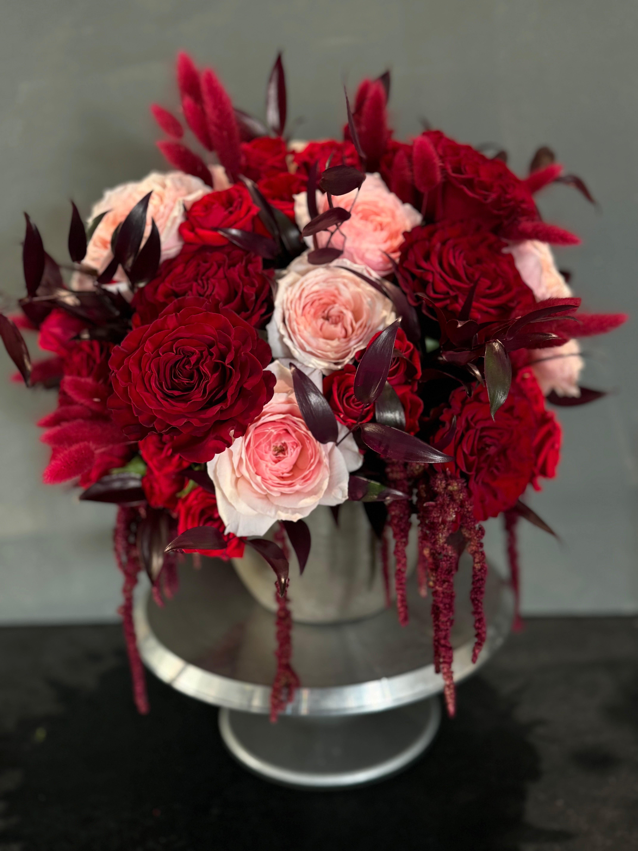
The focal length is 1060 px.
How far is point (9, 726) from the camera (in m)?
0.91
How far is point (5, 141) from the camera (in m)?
0.96
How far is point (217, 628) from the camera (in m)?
0.84
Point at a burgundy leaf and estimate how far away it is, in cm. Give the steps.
Position in the image: (400, 445)
Edges: (361, 431), (452, 460)
Span in the image = √((452 - 361)² + (460 - 431)²) = 96 px
Actual span ≈ 5.9 cm
Distance from the camera = focal length · actual span / span in the image = 1060 · 5.9 / 96 = 65.1 cm
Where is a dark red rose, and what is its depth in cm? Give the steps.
Position in the image: (191, 378)
Edges: (110, 407), (270, 349)
Span in the image = √((270 - 110)² + (407 - 349)²) = 170 px
Actual span ≈ 10.2 cm
Distance from the camera = focal length · actual span / span in the image = 1060 · 10.2 / 170 = 63.6 cm
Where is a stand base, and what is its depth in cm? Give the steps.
Position in the image: (330, 744)
Edges: (230, 750), (434, 736)
Span in the image = √((434 - 230)² + (750 - 736)²) = 204 px
Actual span ≈ 16.6 cm
Distance from the camera = focal length · actual span / span in the image = 1060 · 16.6 / 204 = 86.3 cm
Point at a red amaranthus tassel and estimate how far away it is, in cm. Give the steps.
Position in the image: (127, 605)
Edges: (122, 506), (142, 714)
Span in the image = √((142 - 122)² + (714 - 506)²) = 209 px
Actual span ≈ 14.9 cm
Distance from the camera = focal length · actual span / span in the image = 1060 · 14.9 / 209 = 75.6 cm
